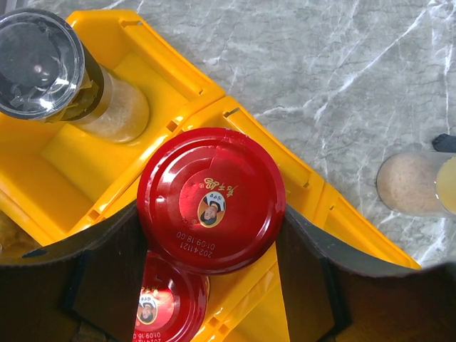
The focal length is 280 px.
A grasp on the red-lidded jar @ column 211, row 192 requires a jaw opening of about 2.6 inches.
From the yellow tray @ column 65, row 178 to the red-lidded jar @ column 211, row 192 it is 8.8 inches.
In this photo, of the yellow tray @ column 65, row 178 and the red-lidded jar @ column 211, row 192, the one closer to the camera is the red-lidded jar.
